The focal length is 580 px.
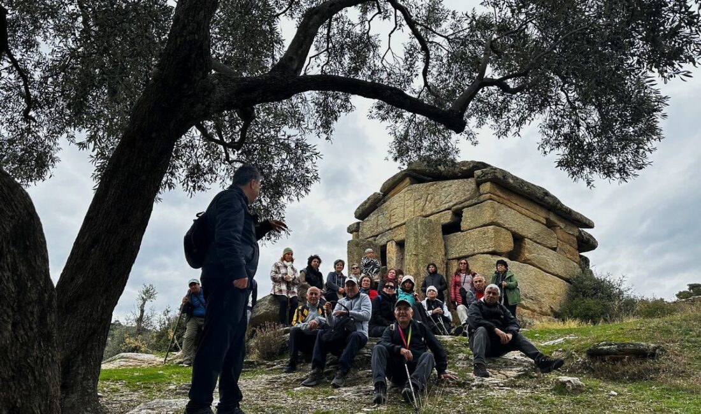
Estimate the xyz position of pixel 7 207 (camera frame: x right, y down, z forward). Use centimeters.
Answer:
(-216, 0, 367)

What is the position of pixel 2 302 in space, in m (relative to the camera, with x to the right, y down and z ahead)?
(-2.07, 0.57, 3.46)

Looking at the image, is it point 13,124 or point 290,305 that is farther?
point 290,305

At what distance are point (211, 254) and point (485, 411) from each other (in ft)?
11.9

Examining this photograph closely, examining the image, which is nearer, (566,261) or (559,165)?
(559,165)

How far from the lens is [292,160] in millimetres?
11031

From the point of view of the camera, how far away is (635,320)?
541 inches

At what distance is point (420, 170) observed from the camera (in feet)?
74.3

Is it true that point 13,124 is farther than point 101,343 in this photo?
Yes

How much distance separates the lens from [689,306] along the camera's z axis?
15.9 m

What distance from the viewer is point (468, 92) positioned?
28.8ft

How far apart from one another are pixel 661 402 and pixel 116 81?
832 centimetres

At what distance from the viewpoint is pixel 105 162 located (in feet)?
31.7

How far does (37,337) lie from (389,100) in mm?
5206

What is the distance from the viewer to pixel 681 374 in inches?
332

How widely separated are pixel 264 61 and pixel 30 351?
8.35m

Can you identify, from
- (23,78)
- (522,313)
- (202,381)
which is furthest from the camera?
(522,313)

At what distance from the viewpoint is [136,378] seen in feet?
35.1

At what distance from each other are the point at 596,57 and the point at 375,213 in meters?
16.0

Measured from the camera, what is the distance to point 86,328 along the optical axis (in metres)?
5.42

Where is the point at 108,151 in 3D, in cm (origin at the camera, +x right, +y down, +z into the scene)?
(-414, -94, 998)

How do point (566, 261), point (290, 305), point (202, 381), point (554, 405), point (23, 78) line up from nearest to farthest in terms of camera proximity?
point (202, 381) < point (554, 405) < point (23, 78) < point (290, 305) < point (566, 261)

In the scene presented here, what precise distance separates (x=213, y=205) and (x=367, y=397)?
12.1 ft
